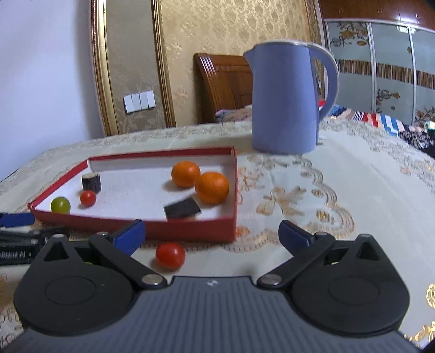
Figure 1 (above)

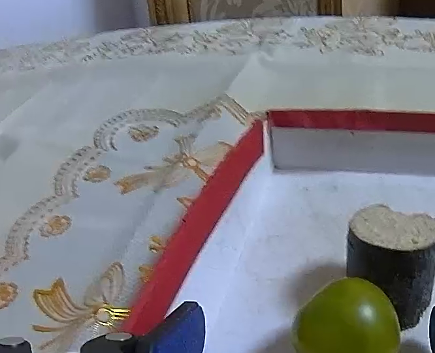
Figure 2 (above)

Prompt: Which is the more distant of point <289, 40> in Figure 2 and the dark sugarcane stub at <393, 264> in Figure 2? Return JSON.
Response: {"value": "point <289, 40> in Figure 2"}

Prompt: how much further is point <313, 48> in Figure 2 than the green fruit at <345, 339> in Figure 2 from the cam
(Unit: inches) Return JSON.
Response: {"value_in": 11.8}

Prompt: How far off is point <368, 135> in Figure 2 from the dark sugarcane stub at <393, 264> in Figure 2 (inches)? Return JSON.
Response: {"value_in": 3.9}

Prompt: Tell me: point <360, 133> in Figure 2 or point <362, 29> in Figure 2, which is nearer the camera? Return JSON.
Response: {"value": "point <360, 133> in Figure 2"}

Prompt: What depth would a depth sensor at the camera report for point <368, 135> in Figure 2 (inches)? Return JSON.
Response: {"value_in": 9.3}

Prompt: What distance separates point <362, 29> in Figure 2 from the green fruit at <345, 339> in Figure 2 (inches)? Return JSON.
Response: {"value_in": 16.0}

